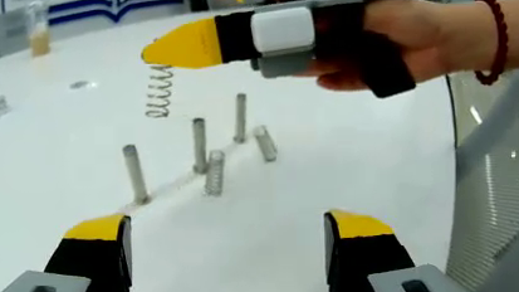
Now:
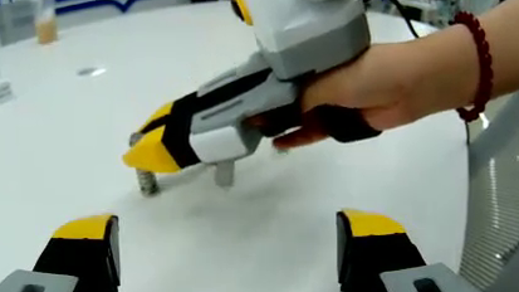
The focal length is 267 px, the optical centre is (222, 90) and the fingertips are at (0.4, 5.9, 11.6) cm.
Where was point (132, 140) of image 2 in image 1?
[126, 152]
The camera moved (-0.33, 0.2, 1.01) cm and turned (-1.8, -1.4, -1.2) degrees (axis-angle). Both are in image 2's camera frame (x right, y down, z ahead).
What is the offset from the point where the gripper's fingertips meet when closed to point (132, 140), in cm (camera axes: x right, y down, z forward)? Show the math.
Match in image 1: (126, 152)
Lens distortion: small
With the camera's turn undone = (126, 152) rotated by (1.8, 1.4, 1.2) degrees = (133, 141)
Disparity in x = 133 - 132 = 1 px, too small to triangulate
Depth: about 18.8 cm
Right of the camera: about -6.7 cm
Down from the camera: about 3.7 cm
Offset = (right, down, depth) - fingertips = (-6.7, 3.7, 18.8) - (0.4, 5.9, 11.6) = (-7.1, -2.2, 7.2) cm
Between the fingers? no
